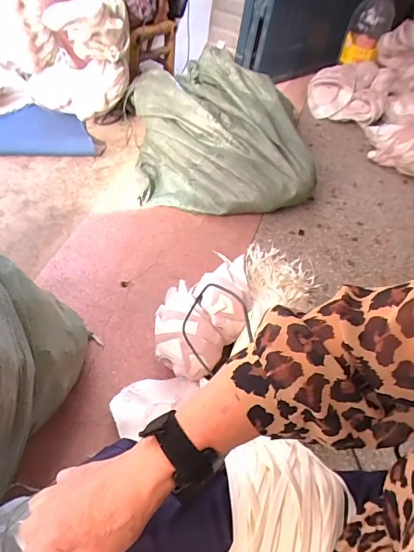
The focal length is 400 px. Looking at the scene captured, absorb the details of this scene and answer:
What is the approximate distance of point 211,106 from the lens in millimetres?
1373

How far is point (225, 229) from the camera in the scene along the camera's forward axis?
128.4 cm

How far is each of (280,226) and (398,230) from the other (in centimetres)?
48.0

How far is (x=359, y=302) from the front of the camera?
0.956ft

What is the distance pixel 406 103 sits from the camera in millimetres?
1956

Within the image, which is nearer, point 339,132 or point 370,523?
point 370,523

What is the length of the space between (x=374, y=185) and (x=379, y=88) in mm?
724

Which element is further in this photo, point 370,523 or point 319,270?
point 319,270

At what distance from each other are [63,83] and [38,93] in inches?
5.58

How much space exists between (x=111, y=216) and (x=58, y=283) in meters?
0.303

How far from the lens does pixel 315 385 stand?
286 mm

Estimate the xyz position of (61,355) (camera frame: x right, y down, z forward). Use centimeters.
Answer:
(-25.9, 14.2, 71.0)

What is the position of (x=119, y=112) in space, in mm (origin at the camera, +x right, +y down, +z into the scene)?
(-340, -638, 1556)

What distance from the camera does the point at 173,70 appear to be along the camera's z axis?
1894mm

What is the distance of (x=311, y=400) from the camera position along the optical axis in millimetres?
282

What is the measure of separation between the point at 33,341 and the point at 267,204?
33.79 inches

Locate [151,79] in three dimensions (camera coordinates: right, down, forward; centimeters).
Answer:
(-19.2, -67.6, 137.2)

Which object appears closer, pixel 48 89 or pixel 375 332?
pixel 375 332

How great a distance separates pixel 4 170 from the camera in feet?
4.498

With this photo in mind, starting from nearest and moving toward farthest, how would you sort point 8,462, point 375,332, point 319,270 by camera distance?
point 375,332 < point 8,462 < point 319,270

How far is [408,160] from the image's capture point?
1.589m

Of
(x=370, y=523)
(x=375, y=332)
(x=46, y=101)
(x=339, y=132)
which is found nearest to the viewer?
(x=375, y=332)

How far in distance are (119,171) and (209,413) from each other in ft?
4.019
